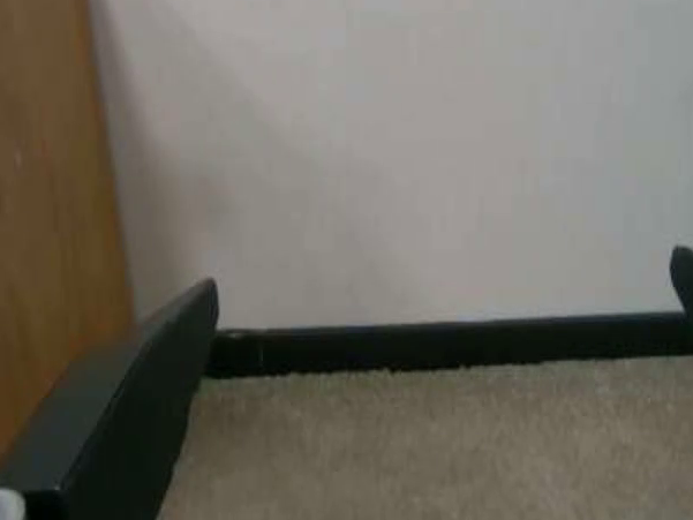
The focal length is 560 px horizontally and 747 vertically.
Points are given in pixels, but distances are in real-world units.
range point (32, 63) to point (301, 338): 390 mm
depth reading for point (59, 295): 557 mm
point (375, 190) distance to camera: 687 mm
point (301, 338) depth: 761 mm
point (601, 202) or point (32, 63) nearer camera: point (32, 63)
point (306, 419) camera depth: 712 mm
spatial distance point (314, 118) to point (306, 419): 278 mm
